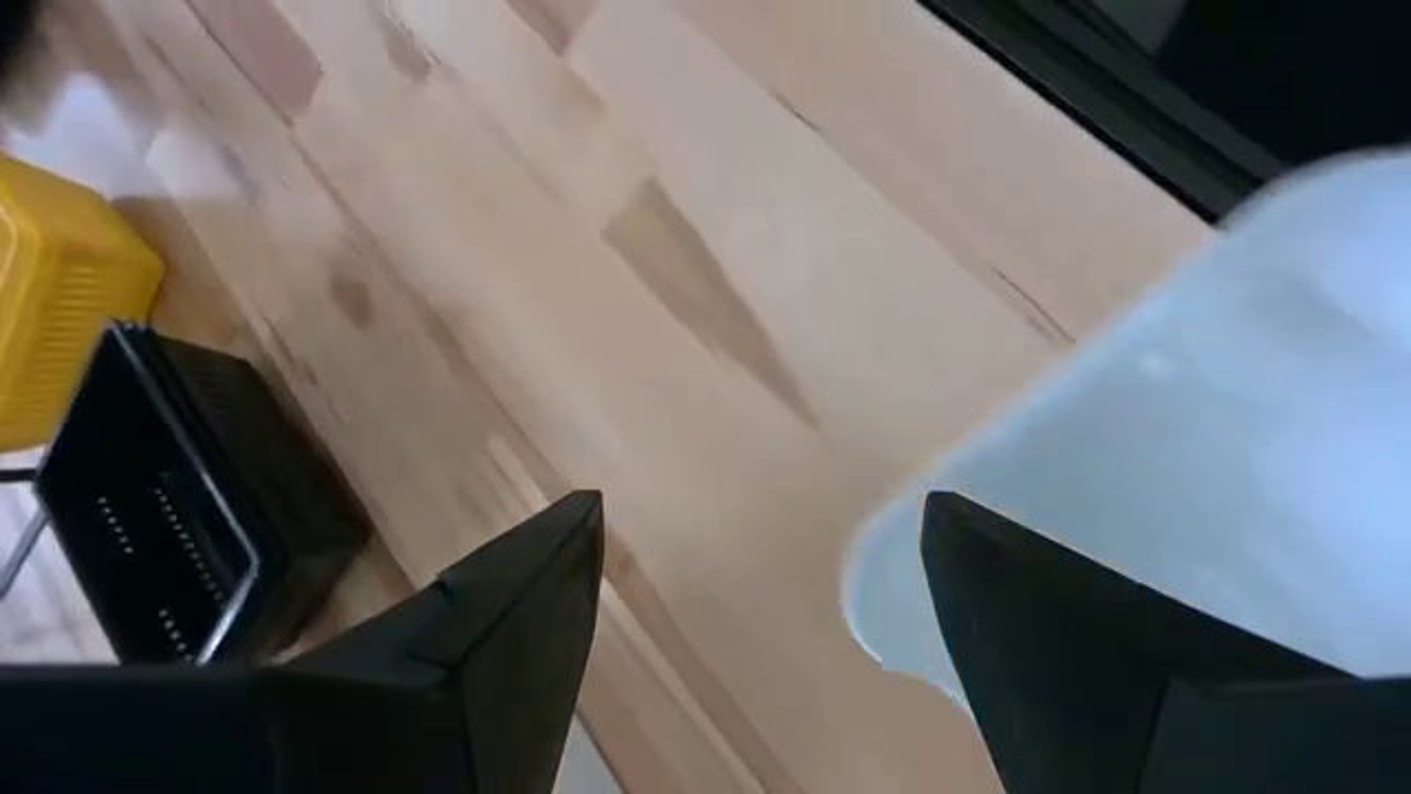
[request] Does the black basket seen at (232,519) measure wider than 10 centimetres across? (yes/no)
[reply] Yes.
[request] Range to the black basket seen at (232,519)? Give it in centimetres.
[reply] It's about 29.0 centimetres away.
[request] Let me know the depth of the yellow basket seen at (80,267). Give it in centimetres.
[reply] I'd estimate 37.2 centimetres.
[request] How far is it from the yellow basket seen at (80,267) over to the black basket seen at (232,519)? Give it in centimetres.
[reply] About 19.8 centimetres apart.
